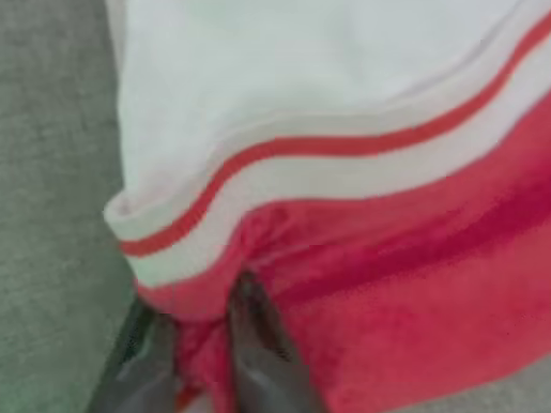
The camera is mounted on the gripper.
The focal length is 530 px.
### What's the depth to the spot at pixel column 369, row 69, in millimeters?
99mm

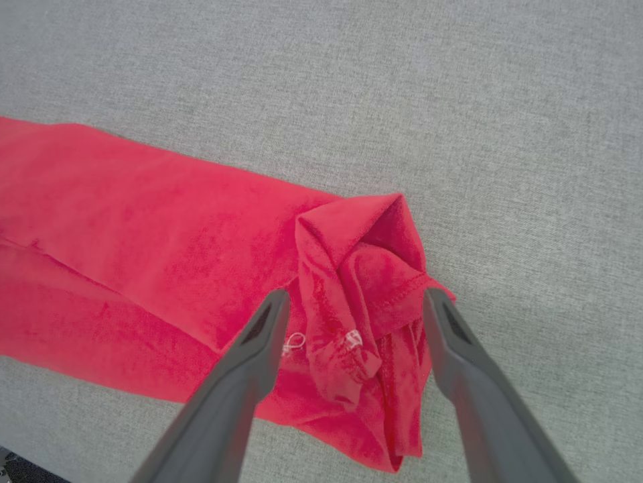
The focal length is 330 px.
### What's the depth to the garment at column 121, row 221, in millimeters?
202mm

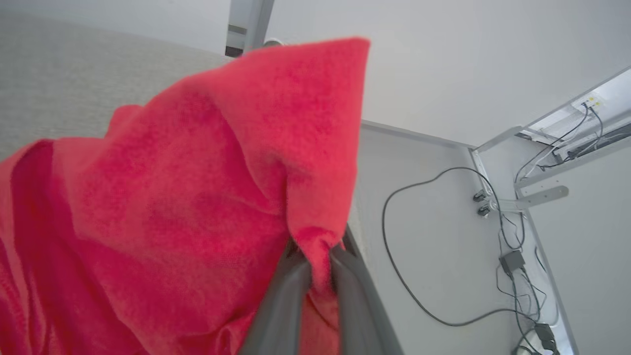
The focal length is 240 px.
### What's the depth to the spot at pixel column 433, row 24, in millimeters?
568mm

